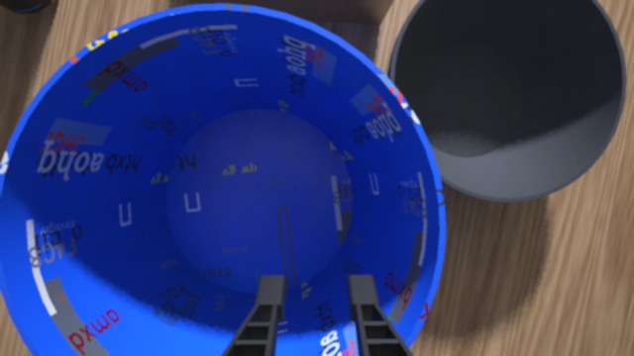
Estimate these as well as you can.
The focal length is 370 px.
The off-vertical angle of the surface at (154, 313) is 7°.
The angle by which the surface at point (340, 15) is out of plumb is 0°.
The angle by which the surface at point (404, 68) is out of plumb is 36°.
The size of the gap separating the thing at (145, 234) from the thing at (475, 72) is 2.2cm.
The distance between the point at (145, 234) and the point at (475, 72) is 29.6cm.
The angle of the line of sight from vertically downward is 3°.
